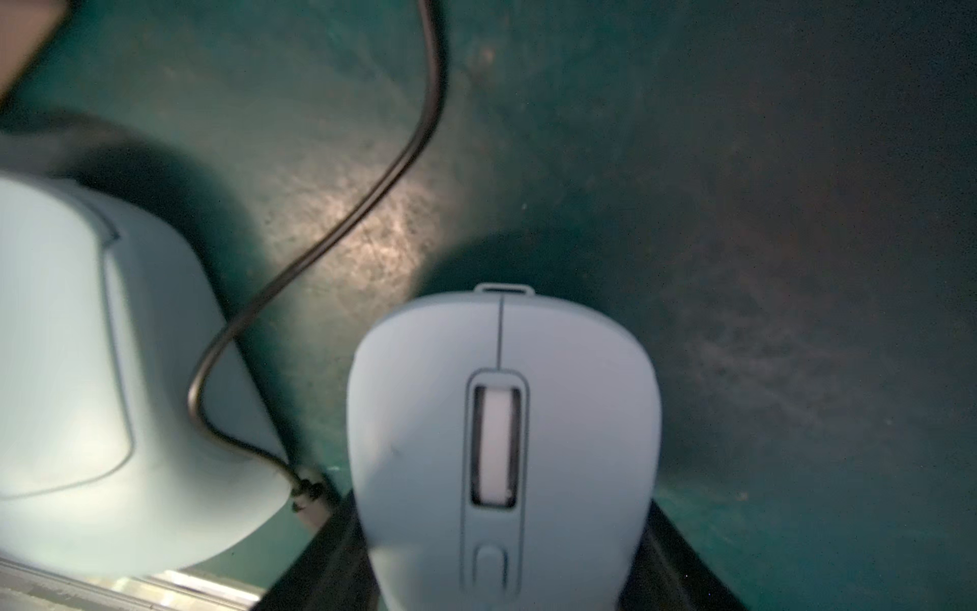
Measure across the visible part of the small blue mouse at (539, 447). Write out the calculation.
True size ≈ 5.7 cm
Edge pixels: (349, 447), (659, 447)
Size in the image = 659 - 349 = 310 px
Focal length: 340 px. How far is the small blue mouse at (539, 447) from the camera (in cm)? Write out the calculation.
Distance from the camera = focal length · true size / size in the image = 340 · 5.7 / 310 = 6.3 cm
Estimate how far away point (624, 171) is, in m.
0.064
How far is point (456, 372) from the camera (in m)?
0.061
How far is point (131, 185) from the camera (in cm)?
7.5
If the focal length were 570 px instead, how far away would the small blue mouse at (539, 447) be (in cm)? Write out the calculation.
Distance from the camera = focal length · true size / size in the image = 570 · 5.7 / 310 = 10.5 cm
